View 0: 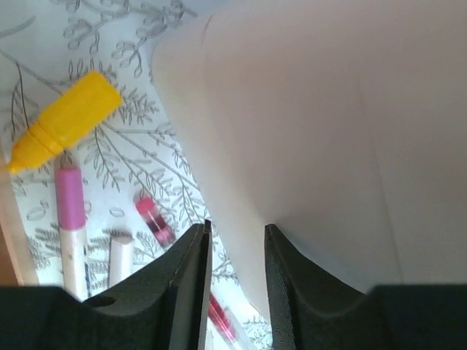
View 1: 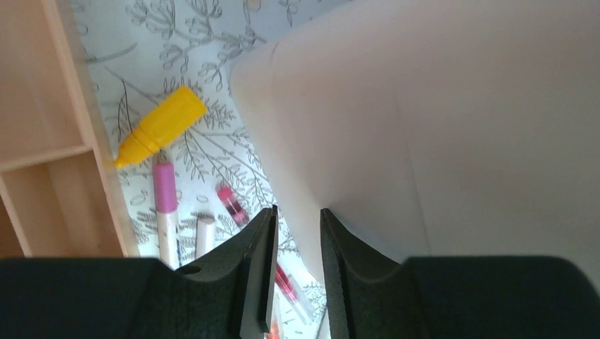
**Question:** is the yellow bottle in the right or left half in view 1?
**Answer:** left

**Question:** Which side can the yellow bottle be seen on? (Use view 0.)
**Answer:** left

